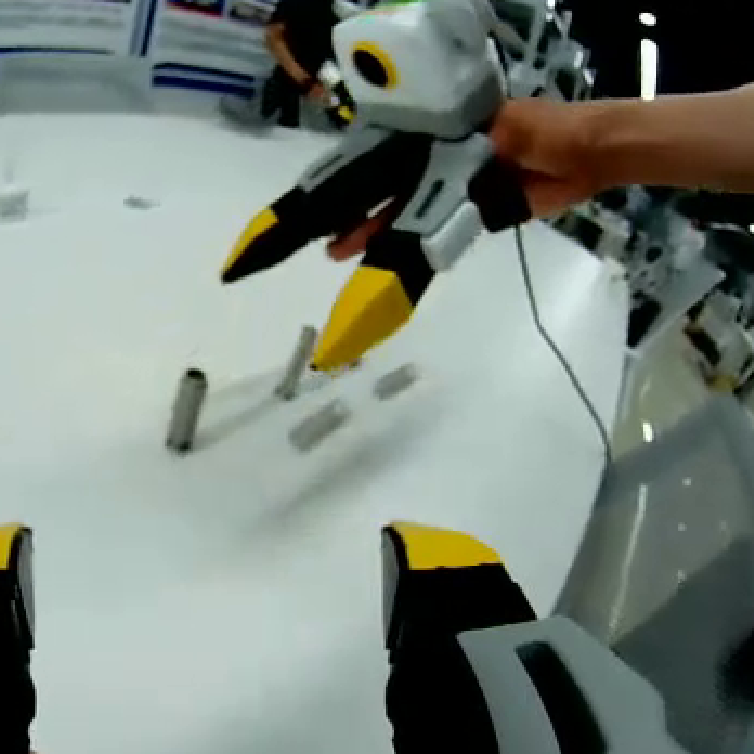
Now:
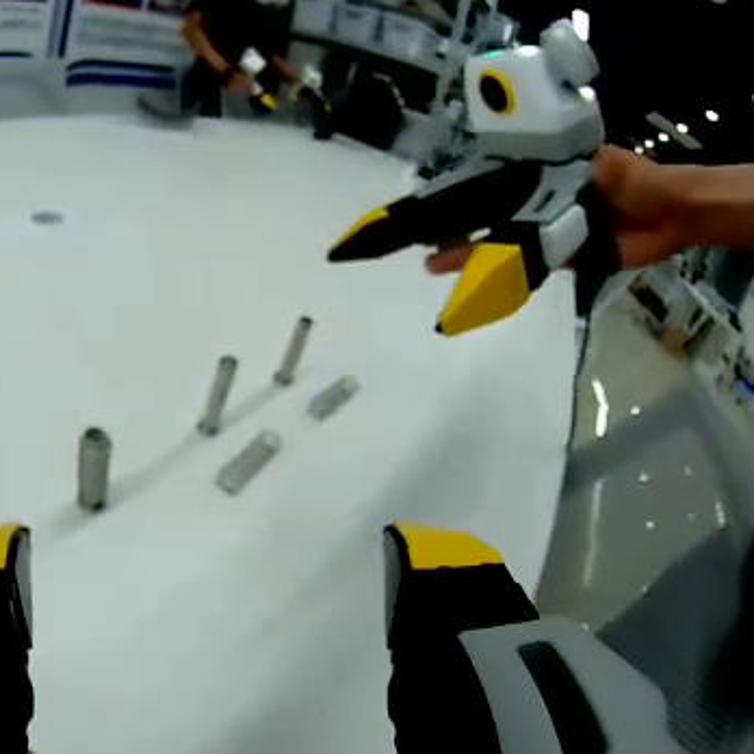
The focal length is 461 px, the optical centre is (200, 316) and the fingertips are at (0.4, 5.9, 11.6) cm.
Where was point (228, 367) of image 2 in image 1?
[309, 335]
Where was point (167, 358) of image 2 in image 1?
[251, 330]
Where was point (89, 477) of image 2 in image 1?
[182, 417]
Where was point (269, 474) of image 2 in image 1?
[337, 441]
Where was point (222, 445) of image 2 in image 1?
[298, 407]
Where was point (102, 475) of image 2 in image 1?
[193, 417]
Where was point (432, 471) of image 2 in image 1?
[481, 457]
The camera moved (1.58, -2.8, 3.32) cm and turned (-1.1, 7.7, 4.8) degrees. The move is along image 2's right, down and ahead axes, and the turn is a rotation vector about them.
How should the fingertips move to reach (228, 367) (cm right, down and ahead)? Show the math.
Match in image 1: (309, 335)
Lens distortion: small
Corrected for the turn = (309, 335) rotated by (1.1, -7.7, -4.8) degrees = (246, 319)
Parallax in y = 319 − 367 = -48 px
Pixels from centre = 319 − 316 = 3 px
Depth = (focal length × move down − pixels from centre × move ahead) ÷ parallax = (461 × (-2.8) − 3 × 3.32) ÷ (-48) = (-1290.8 − 9.96) ÷ (-48) = -1300.76 ÷ (-48) = 27.1 cm
Right of the camera = (x − centre x) × depth ÷ focal length = (228 − 200) × 27.1 ÷ 461 = 1.6 cm
Down from the camera = (y − centre y) × depth ÷ focal length = (367 − 316) × 27.1 ÷ 461 = 3.0 cm
From the fingertips = (right, down, depth) − fingertips = (1.6, 3.0, 27.1) − (0.4, 5.9, 11.6) = (1.2, -2.9, 15.5) cm
If I closed now, would that point be between the fingertips? no
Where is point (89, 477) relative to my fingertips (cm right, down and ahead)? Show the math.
Match in image 1: (182, 417)
Lens distortion: too large to triangulate
Depth ≈ 21.0 cm
Right of the camera ≈ -5.4 cm
Down from the camera ≈ 7.8 cm
From the fingertips = (right, down, depth) − fingertips = (-5.4, 7.8, 21.0) − (0.4, 5.9, 11.6) = (-5.8, 1.9, 9.4) cm
If I closed now, would that point be between the fingertips? no
